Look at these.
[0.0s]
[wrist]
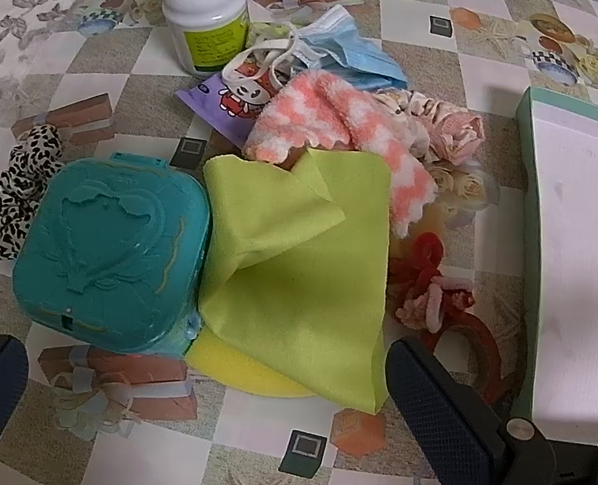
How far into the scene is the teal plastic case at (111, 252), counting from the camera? ~15.7 centimetres
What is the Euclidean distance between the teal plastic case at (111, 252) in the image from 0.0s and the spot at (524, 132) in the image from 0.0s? ~27.1 centimetres
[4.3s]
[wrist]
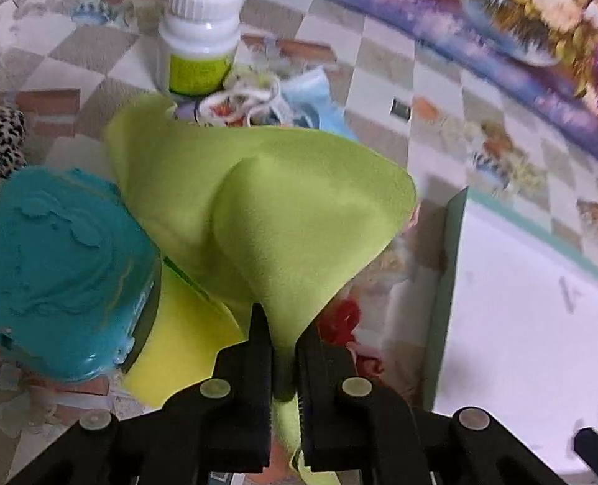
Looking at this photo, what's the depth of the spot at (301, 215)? ~11.4 centimetres
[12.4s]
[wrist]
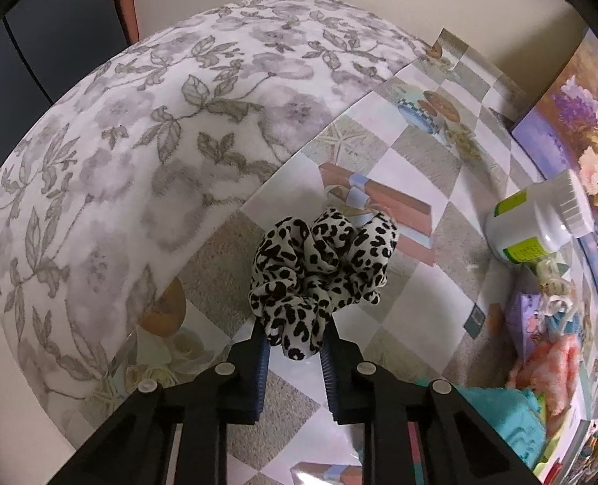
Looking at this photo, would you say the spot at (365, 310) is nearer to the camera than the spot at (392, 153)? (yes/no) yes
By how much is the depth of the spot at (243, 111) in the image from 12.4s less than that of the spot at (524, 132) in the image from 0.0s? 8.0 centimetres
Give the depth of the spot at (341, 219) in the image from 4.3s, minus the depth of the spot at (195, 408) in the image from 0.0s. -9.9 centimetres
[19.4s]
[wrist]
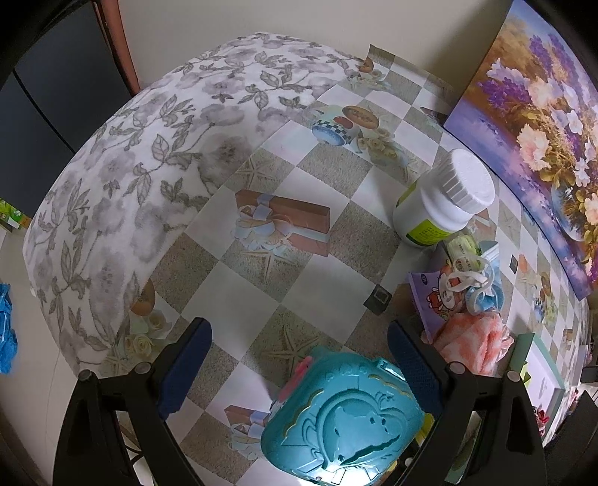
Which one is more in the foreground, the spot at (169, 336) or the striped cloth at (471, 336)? the striped cloth at (471, 336)
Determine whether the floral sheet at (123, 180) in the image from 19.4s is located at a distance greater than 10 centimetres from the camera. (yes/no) yes
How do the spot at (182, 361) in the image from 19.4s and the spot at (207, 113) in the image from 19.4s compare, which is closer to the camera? the spot at (182, 361) in the image from 19.4s
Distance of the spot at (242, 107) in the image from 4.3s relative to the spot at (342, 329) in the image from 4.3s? ~14.7 centimetres
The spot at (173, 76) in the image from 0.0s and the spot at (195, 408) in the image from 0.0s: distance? ~24.6 centimetres
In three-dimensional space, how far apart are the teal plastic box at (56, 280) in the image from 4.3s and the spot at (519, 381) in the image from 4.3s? ~33.7 centimetres
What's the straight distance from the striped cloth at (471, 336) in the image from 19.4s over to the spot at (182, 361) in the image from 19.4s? ~18.8 centimetres
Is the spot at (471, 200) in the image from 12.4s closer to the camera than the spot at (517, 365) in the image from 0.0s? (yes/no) yes
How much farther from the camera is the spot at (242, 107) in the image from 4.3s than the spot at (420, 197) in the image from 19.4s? 5.5 centimetres
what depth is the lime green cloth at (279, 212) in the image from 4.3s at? ~11.1 centimetres
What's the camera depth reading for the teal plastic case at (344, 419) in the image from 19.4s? ~9.2 centimetres
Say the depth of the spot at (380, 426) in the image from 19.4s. ~9.1 centimetres
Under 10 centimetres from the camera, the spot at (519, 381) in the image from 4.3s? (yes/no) no
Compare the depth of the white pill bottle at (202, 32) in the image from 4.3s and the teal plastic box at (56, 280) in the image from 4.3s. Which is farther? the white pill bottle
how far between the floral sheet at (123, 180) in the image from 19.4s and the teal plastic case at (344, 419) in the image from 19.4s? ~32.5 centimetres
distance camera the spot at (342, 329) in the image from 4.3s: ~22.3 centimetres
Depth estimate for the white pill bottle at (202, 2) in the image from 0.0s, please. ~23.2 centimetres
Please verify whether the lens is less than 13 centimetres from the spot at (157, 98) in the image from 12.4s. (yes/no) no
